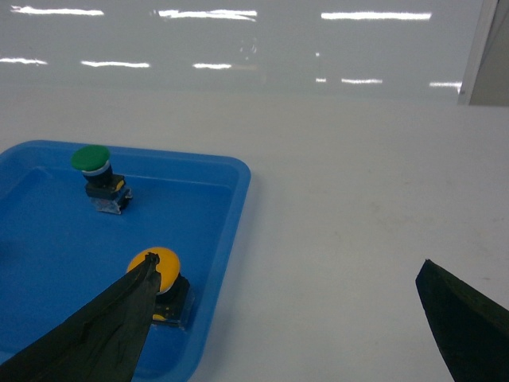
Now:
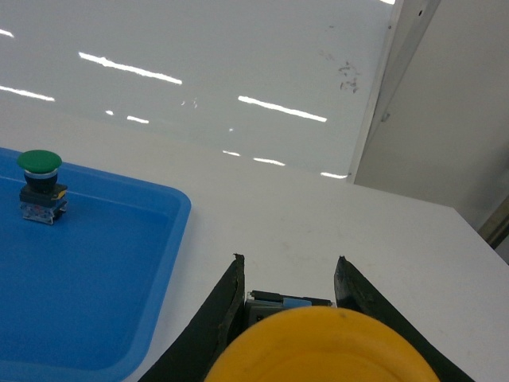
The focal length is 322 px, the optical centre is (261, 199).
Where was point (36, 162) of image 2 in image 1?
[86, 160]
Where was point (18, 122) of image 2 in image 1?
[95, 109]
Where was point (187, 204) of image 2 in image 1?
[245, 173]
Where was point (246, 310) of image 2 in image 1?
on the gripper
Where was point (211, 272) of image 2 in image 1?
[280, 250]
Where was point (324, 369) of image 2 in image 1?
out of view
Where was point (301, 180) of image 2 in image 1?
[394, 113]
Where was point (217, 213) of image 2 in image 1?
[288, 176]
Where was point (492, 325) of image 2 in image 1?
out of view
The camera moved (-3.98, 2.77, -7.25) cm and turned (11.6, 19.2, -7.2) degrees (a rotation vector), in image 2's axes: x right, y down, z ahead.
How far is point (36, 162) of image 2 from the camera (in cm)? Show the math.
Match in image 1: (86, 160)
Lens distortion: small
Without the rotation = (86, 160) rotated by (-11.6, -19.2, 7.2) degrees = (-84, 188)
Shift in x = -84 - 36 = -120 px
Pixels from centre = -84 - 261 = -345 px
Depth = (focal length * move right - pixels from centre * move ahead) / shift = (322 * (-3.98) - (-345) * (-7.25)) / (-120) = (-1281.56 - 2501.25) / (-120) = -3782.81 / (-120) = 31.5 cm
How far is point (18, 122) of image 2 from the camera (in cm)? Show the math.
Match in image 1: (95, 109)
Lens distortion: small
Without the rotation = (95, 109) rotated by (-11.6, -19.2, 7.2) degrees = (-50, 130)
Shift in x = -50 - 18 = -68 px
Pixels from centre = -50 - 261 = -311 px
Depth = (focal length * move right - pixels from centre * move ahead) / shift = (322 * (-3.98) - (-311) * (-7.25)) / (-68) = (-1281.56 - 2254.75) / (-68) = -3536.31 / (-68) = 52.0 cm
